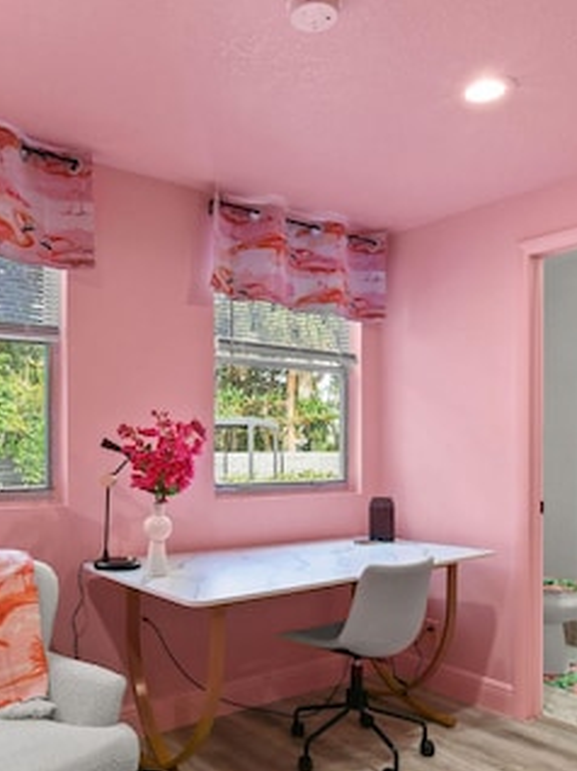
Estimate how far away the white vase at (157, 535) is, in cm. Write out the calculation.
Edges: (158, 500), (156, 578)
Actual span ≈ 29.4 cm
Apparent span = √((158 − 156)² + (578 − 500)²) = 78 px
Focal length ≈ 720 px
Depth = focal length × actual span / apparent span = 720 × 29.4 / 78 = 271.4 cm
